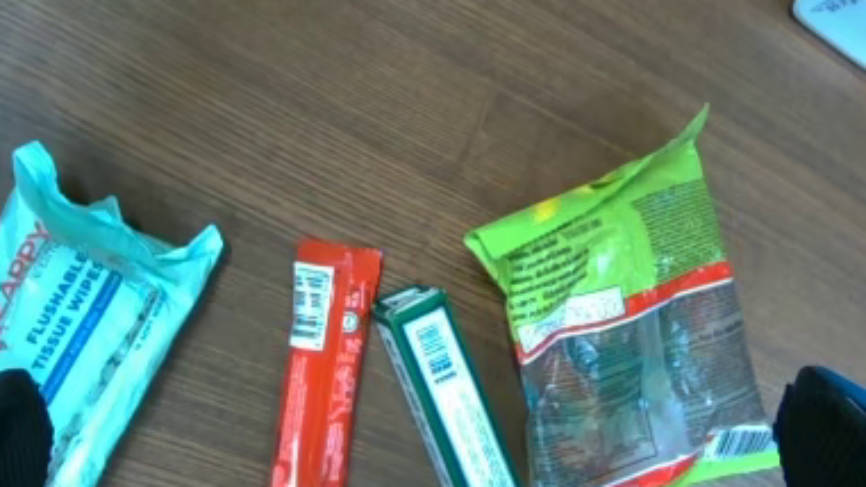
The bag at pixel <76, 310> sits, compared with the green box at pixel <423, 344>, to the left in the photo.
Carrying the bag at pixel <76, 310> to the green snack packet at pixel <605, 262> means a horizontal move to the right in the frame.
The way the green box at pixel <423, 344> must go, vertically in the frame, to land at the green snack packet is up.
